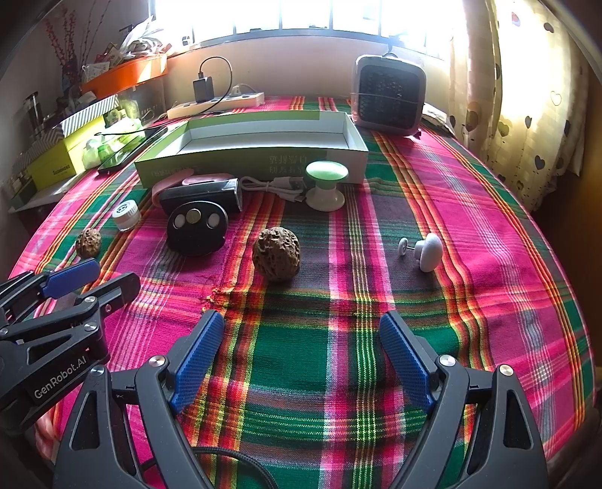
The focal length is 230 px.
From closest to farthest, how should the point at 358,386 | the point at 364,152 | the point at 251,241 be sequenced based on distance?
the point at 358,386 < the point at 251,241 < the point at 364,152

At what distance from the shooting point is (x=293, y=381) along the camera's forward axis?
0.098m

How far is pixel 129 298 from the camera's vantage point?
0.398 feet

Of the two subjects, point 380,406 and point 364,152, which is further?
point 364,152

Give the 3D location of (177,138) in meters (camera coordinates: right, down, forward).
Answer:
(-0.173, -0.161, 0.268)

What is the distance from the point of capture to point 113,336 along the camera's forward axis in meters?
0.105

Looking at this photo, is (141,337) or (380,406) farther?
(141,337)

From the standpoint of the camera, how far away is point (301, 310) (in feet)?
0.408

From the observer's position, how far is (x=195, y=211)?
143 mm

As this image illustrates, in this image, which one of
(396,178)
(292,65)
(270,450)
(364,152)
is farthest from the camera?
(292,65)

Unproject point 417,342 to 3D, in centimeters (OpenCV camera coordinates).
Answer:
(4.7, 3.6, 7.9)

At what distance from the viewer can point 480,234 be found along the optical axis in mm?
168

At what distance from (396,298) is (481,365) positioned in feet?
0.239

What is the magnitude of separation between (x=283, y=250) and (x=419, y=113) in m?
0.331

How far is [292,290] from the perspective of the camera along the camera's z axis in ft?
0.428

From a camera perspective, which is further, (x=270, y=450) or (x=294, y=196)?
(x=294, y=196)

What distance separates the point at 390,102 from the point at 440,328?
0.325 metres

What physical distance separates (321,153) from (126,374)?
199 millimetres

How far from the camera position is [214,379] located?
0.097 metres

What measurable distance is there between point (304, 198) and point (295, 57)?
0.574m

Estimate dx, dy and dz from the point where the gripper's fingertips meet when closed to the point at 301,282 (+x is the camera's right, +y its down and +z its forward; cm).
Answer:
(0.0, -1.9, 0.8)

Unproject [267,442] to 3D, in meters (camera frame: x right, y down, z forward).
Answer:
(-0.014, 0.084, 0.077)

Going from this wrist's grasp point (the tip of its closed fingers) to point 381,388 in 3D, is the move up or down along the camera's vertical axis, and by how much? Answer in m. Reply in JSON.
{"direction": "down", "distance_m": 0.029}

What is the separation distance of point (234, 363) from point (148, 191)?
218 mm

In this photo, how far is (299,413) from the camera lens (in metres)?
0.087

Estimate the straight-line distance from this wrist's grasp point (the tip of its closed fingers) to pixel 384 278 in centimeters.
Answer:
5.7

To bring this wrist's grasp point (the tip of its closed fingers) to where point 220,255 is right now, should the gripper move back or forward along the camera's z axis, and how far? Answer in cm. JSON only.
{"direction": "forward", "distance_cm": 2.3}
